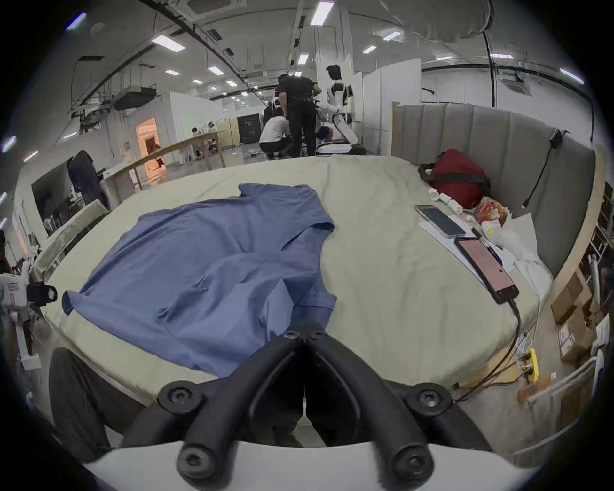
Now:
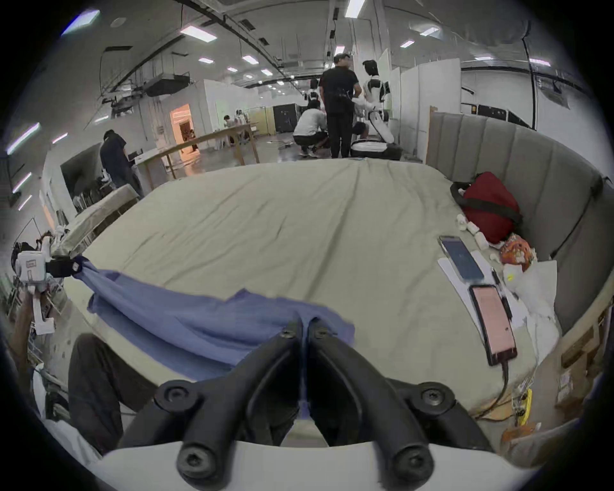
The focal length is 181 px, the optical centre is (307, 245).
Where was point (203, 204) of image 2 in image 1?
[176, 204]
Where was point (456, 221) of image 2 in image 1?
[428, 194]
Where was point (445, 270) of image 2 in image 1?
[428, 230]
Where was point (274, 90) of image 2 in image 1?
[238, 101]
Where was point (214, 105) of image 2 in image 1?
[179, 119]
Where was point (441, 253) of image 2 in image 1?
[421, 217]
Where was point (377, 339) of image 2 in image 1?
[380, 292]
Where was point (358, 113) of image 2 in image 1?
[321, 117]
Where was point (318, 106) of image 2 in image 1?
[282, 114]
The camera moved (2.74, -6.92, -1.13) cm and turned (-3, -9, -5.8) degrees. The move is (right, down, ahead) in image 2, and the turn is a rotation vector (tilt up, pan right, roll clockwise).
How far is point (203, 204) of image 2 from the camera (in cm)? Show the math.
Same point in image 1: (176, 204)
Lens distortion: too large to triangulate
Depth by eye ≈ 64.6 cm
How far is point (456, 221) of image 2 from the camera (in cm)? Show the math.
Same point in image 1: (428, 194)
Lens distortion: too large to triangulate
Depth by eye ≈ 42.2 cm
